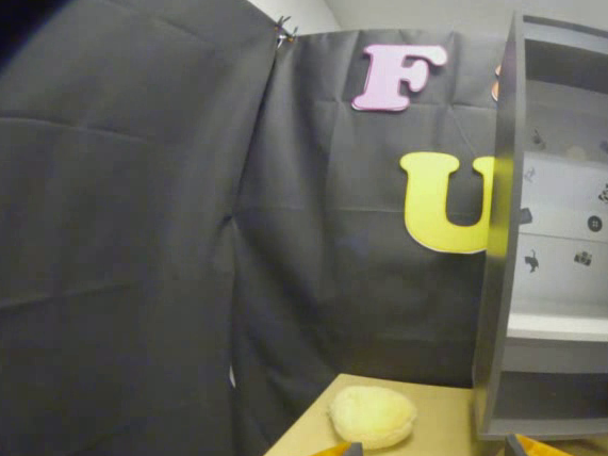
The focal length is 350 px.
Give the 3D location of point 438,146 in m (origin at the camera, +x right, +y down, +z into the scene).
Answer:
(0.380, -0.288, 0.941)

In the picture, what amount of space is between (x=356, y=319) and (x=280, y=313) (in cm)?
25.3

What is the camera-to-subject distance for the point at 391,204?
3.183 feet

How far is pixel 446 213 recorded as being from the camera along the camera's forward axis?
900mm

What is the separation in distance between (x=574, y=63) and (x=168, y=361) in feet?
4.259

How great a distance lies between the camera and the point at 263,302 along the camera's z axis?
107.7 centimetres

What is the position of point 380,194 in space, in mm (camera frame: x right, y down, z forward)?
(221, -113, 985)

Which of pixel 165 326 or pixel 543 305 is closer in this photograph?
pixel 543 305

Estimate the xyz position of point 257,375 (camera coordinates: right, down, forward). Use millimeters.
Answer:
(-196, 547, 1070)

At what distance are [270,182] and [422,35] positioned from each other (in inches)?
31.04

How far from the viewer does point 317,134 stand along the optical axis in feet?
3.562

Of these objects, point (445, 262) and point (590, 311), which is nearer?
point (590, 311)

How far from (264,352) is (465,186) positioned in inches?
34.12

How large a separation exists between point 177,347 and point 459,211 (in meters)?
0.909

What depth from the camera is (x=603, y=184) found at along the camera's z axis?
23.14 inches

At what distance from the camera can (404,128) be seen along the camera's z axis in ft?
3.222

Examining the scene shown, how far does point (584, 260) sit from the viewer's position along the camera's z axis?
0.596 metres

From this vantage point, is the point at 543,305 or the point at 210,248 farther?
the point at 210,248

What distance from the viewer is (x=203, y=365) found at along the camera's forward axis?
0.918 metres

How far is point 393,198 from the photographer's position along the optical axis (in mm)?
970

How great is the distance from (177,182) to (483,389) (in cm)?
91.9
